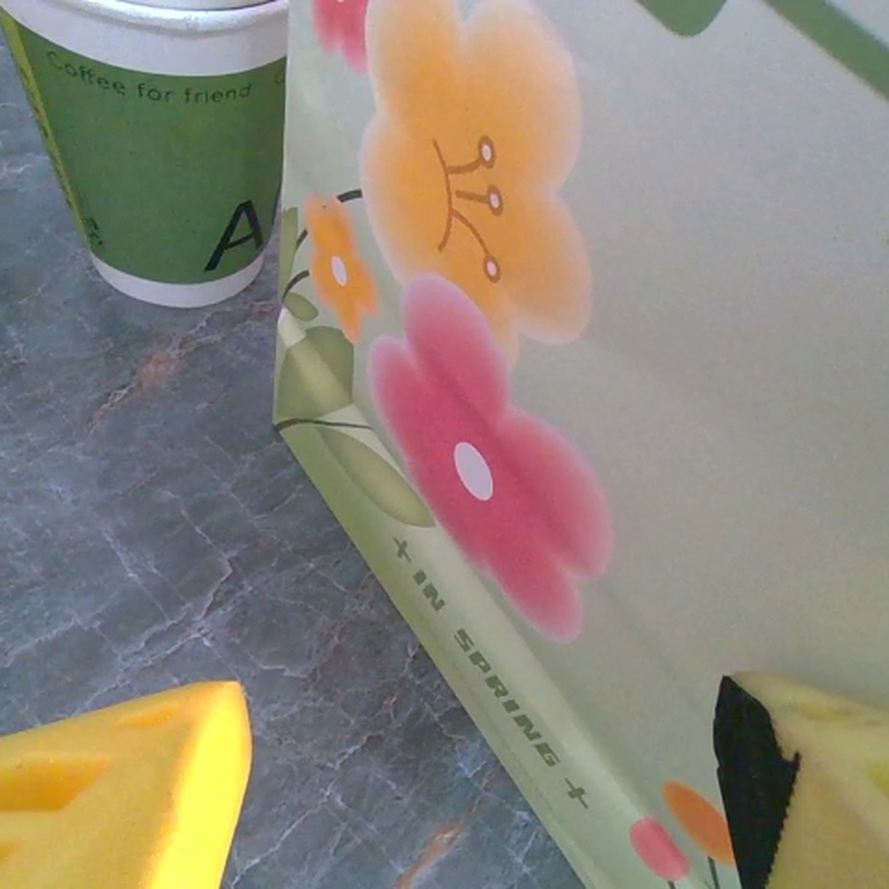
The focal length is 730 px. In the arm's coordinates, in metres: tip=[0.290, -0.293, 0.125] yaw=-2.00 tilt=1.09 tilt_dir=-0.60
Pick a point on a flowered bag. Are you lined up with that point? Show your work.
Flowered bag: at (595, 417)
Going straight down, the gripper lands at: (346, 832)
Error right in the image: about 0.012 m
Error up in the image: about 0.037 m
Image right, in the arm's axes = (cos(yaw), sin(yaw)) = (cos(-2.00), sin(-2.00)) = (-0.416, -0.909)
Image up, in the arm's axes = (-sin(yaw), cos(yaw)) = (0.909, -0.416)
Move = error right * image right + error up * image up = 0.012 * (-0.416, -0.909) + 0.037 * (0.909, -0.416) = (0.029, -0.026) m
Goal = tip + move = (0.290, -0.293) + (0.029, -0.026) = (0.319, -0.319) m
Distance to move = sqrt(0.029^2 + (-0.026)^2) = 0.039 m
Lined up (within 0.02 m)? 0.039 >= 0.02, so no
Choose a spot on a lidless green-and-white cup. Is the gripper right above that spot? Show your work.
Lidless green-and-white cup: at (158, 102)
Going straight down, the gripper lands at: (346, 832)
Error right in the image: about -0.075 m
Error up in the image: about 0.148 m
Image right, in the arm's axes = (cos(yaw), sin(yaw)) = (cos(-2.00), sin(-2.00)) = (-0.416, -0.909)
Image up, in the arm's axes = (-sin(yaw), cos(yaw)) = (0.909, -0.416)
Move = error right * image right + error up * image up = -0.075 * (-0.416, -0.909) + 0.148 * (0.909, -0.416) = (0.166, 0.007) m
Goal = tip + move = (0.290, -0.293) + (0.166, 0.007) = (0.456, -0.286) m
Distance to move = sqrt(0.166^2 + 0.007^2) = 0.166 m
Lined up (within 0.02 m)? 0.166 >= 0.02, so no
